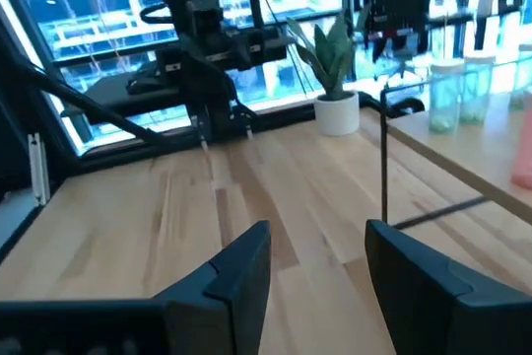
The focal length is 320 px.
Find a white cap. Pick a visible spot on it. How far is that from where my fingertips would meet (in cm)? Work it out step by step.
Where the fingertips would meet: pixel (323, 232), depth: about 10.9 cm
White cap: pixel (445, 65), depth: about 26.0 cm
Forward = object depth - fingertip depth = 26.0 - 10.9 = 15.1 cm
Right of the fingertips: about 11.5 cm
Down from the fingertips: about -11.1 cm
Distance = sqrt(forward^2 + right^2 + down^2) = sqrt(15.1^2 + 11.5^2 + (-11.1)^2) = 22.0 cm
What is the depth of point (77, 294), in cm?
38.2
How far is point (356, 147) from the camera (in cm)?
62.4
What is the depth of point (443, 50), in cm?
286.9
